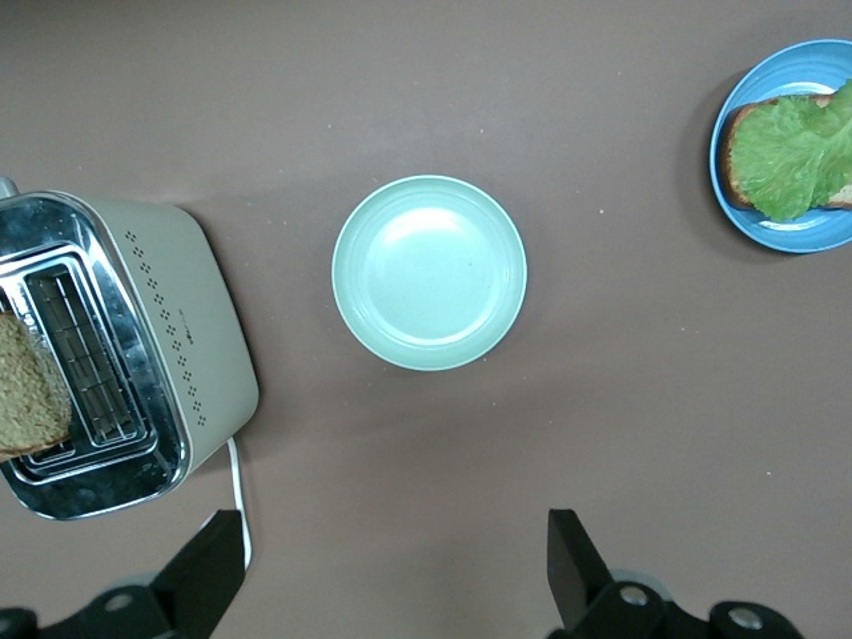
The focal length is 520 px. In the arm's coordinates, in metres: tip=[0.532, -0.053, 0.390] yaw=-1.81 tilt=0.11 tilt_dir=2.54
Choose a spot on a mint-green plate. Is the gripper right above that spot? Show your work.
Mint-green plate: pixel (429, 272)
Going straight down, the gripper lands at: (435, 312)
Offset right in the image ≈ -0.006 m
Offset up in the image ≈ 0.043 m
Image right, in the arm's axes = (cos(yaw), sin(yaw)) = (cos(-1.81), sin(-1.81)) = (-0.237, -0.972)
Image up, in the arm's axes = (-sin(yaw), cos(yaw)) = (0.972, -0.237)
Move = offset right × image right + offset up × image up = -0.006 × (-0.237, -0.972) + 0.043 × (0.972, -0.237) = (0.043, -0.004) m
Goal = tip + move = (0.532, -0.053) + (0.043, -0.004) = (0.575, -0.057) m
Distance to move = √(0.043² + (-0.004)²) = 0.043 m
Lined up (within 0.02 m)? 0.043 ≥ 0.02, so no
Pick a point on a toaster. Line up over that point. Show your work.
Toaster: pixel (173, 321)
Going straight down, the gripper lands at: (435, 312)
Offset right in the image ≈ -0.211 m
Offset up in the image ≈ 0.018 m
Image right, in the arm's axes = (cos(yaw), sin(yaw)) = (cos(-1.81), sin(-1.81)) = (-0.237, -0.972)
Image up, in the arm's axes = (-sin(yaw), cos(yaw)) = (0.972, -0.237)
Move = offset right × image right + offset up × image up = -0.211 × (-0.237, -0.972) + 0.018 × (0.972, -0.237) = (0.068, 0.201) m
Goal = tip + move = (0.532, -0.053) + (0.068, 0.201) = (0.600, 0.148) m
Distance to move = √(0.068² + 0.201²) = 0.212 m
Lined up already (within 0.02 m)? 0.212 ≥ 0.02, so no
